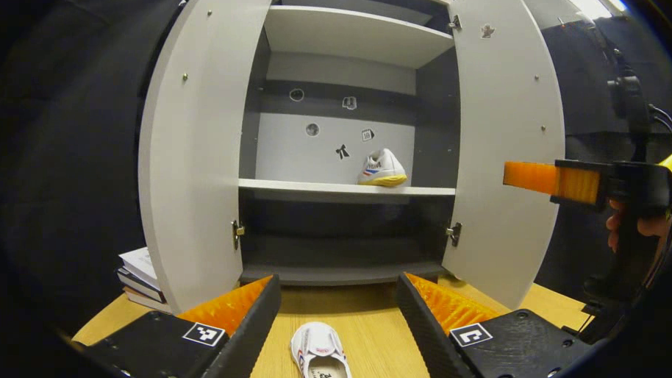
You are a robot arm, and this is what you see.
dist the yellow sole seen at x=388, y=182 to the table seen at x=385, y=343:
14.1 inches
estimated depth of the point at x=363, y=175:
19.5 inches
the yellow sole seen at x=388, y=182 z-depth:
16.8 inches
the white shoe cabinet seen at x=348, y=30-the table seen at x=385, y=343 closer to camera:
the table
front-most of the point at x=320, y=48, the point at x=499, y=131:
the point at x=499, y=131
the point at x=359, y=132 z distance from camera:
26.5 inches
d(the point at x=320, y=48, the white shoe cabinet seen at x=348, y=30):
5.4 inches
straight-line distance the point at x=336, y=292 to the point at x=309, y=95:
24.2 inches
